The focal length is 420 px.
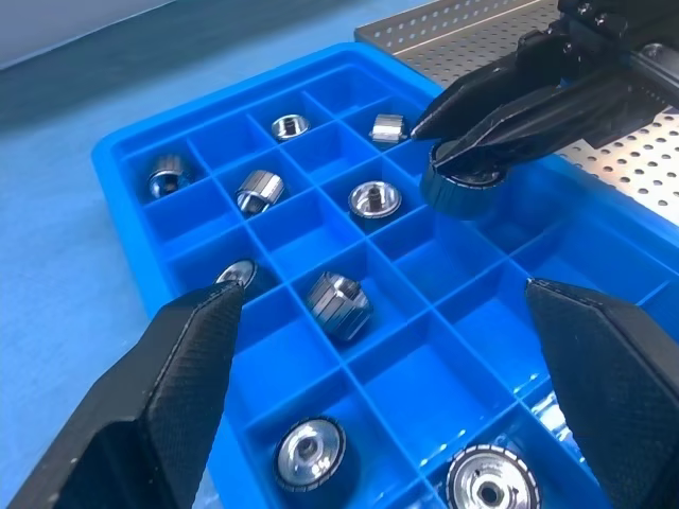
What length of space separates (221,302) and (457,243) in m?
0.188

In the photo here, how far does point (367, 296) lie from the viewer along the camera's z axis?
247mm

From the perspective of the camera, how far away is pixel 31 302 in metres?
0.291

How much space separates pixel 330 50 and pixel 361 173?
13.7cm

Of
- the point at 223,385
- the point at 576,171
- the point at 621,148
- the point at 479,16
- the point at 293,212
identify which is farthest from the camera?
the point at 479,16

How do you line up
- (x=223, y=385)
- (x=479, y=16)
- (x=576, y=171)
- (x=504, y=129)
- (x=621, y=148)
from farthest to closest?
(x=479, y=16) → (x=621, y=148) → (x=576, y=171) → (x=504, y=129) → (x=223, y=385)

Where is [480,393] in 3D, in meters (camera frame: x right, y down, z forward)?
(0.067, 0.065, 0.196)

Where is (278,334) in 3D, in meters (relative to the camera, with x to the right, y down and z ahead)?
(-0.034, 0.045, 0.238)

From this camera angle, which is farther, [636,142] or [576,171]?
[636,142]

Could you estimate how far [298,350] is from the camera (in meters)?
0.230

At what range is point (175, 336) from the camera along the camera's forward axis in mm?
72

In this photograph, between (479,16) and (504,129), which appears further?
(479,16)

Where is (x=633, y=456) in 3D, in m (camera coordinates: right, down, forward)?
(0.047, 0.032, 0.066)

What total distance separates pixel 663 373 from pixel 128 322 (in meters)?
0.273

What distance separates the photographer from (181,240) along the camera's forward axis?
29.6cm

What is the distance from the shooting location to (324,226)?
28.4 centimetres

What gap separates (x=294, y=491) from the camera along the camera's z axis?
16.7 centimetres

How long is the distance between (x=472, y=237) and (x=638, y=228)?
0.258 ft

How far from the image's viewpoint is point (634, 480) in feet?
0.216

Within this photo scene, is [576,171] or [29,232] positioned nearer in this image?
[576,171]

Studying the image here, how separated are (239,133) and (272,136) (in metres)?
0.026

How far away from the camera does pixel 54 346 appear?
0.265m

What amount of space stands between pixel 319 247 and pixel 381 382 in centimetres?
9.9
